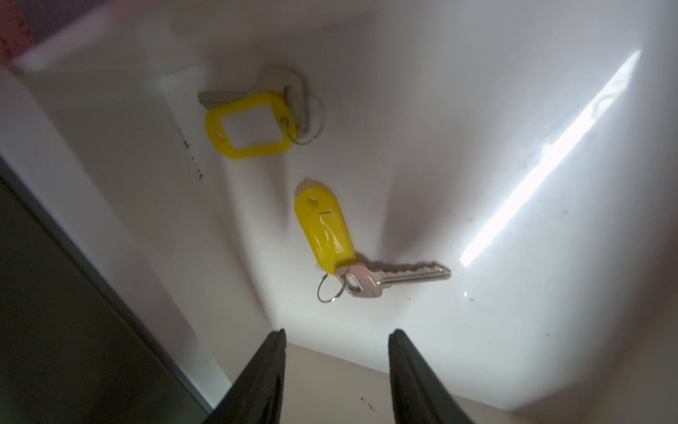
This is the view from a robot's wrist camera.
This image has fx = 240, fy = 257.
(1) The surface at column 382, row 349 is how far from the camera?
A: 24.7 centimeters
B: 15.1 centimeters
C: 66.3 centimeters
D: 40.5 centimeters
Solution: B
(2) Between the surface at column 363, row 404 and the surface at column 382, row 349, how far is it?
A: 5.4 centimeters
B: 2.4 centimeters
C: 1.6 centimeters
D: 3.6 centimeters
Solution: D
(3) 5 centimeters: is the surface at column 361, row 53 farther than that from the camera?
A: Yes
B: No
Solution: A
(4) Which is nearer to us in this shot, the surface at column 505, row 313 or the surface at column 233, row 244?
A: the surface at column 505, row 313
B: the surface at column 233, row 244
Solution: A
